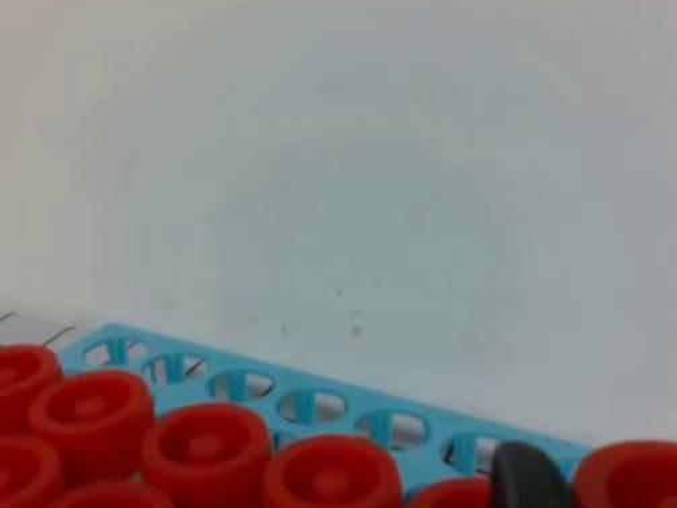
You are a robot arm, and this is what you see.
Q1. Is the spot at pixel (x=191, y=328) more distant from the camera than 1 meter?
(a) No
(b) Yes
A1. (a) No

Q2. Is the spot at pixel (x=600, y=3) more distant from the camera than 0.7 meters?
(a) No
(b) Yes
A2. (a) No

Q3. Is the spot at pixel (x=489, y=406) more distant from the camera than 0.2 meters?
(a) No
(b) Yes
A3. (b) Yes

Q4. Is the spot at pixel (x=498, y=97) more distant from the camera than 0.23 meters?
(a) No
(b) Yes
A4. (b) Yes

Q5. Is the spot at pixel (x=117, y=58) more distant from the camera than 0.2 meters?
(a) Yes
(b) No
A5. (a) Yes

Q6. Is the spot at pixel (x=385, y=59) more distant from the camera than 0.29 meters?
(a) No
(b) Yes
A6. (b) Yes

